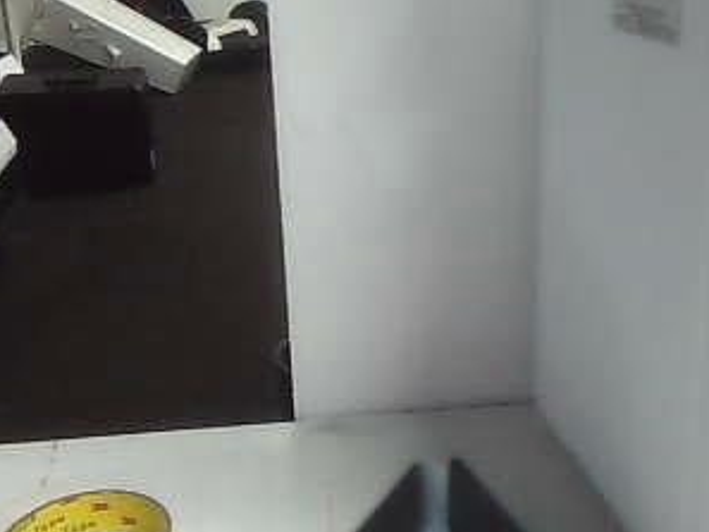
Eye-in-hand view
The surface at (122, 251) vs the surface at (211, 156), which is nearer the lens? Answer in a sentence.
Between the surface at (211, 156) and the surface at (122, 251), the nearer to the camera turns out to be the surface at (122, 251).
How far is the surface at (662, 294) from where the picture was taken? Answer in a sentence.
The surface at (662, 294) has a depth from the camera of 0.47 m.
Measured from the camera, is the surface at (130, 156) farther than the surface at (643, 213)? (Y/N)
Y
Give an estimate of the distance between the surface at (130, 156) and the surface at (20, 58). Answer in a sentence.
Measured point to point, the surface at (130, 156) and the surface at (20, 58) are 0.58 m apart.
Looking at this photo, would you say the surface at (20, 58) is nearer to the camera than the surface at (526, 237)? (Y/N)
N
